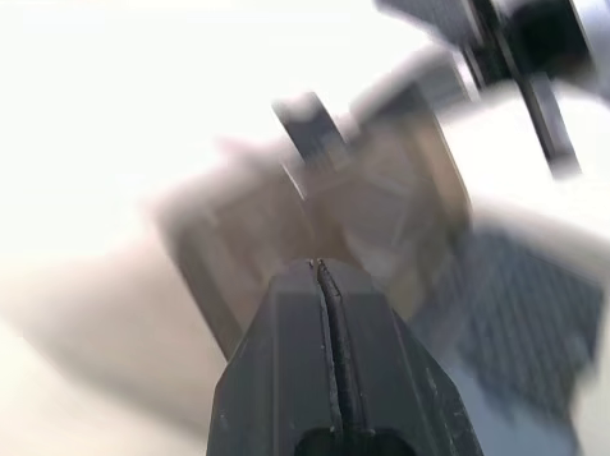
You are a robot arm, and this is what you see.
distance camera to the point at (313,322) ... 7.1 centimeters
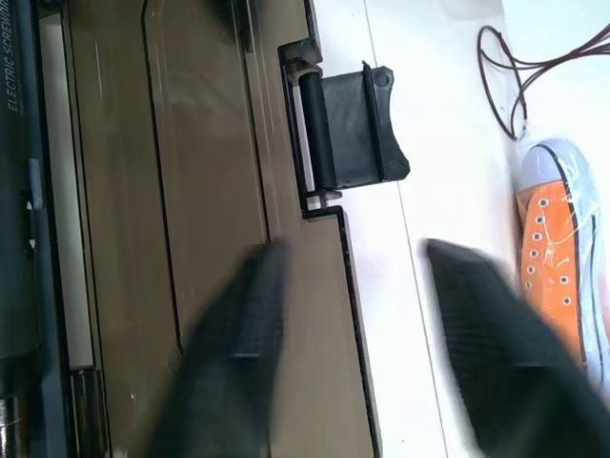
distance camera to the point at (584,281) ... 36.9 centimeters
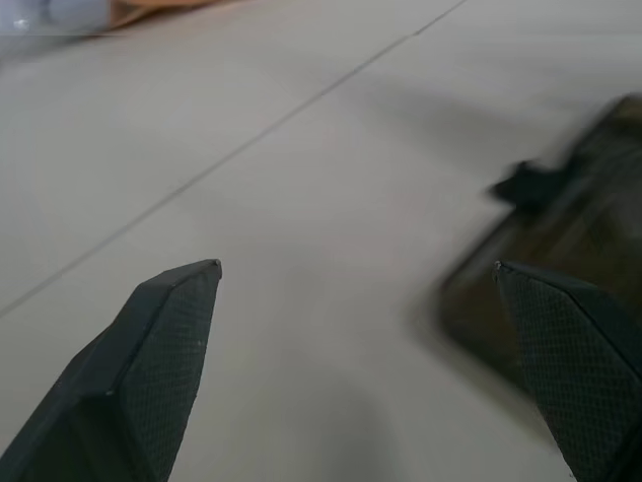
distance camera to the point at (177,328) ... 7.3 centimeters
